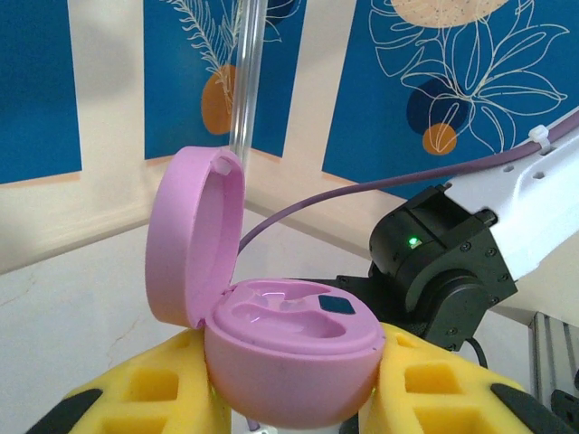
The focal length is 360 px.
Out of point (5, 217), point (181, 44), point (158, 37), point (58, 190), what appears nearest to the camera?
point (5, 217)

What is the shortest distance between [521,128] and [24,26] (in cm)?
76.7

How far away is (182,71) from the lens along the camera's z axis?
70.9 cm

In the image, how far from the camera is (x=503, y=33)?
1.906 feet

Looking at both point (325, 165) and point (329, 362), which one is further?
point (325, 165)

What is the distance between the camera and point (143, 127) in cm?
67.6

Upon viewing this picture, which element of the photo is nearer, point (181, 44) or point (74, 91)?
point (74, 91)

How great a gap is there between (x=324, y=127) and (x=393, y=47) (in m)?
0.212

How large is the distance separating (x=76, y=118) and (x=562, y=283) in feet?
2.872

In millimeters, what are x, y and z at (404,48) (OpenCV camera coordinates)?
(216, -315, 666)

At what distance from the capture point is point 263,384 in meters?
0.062

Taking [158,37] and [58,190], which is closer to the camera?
[58,190]

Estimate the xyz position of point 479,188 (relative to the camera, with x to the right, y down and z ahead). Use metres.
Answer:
(0.119, -0.017, 0.223)

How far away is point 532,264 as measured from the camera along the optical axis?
215 mm

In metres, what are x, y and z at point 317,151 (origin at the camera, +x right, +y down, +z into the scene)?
(0.064, -0.147, 0.820)

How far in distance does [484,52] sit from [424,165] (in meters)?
0.216

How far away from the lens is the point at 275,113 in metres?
0.854

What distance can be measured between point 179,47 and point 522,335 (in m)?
0.805

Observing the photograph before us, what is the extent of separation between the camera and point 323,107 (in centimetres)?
78.4

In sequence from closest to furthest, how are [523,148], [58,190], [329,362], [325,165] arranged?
[329,362] < [523,148] < [58,190] < [325,165]

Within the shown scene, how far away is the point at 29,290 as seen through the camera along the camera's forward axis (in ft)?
1.646

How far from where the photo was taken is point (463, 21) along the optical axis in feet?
1.987

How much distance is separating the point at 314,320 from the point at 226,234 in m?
0.040
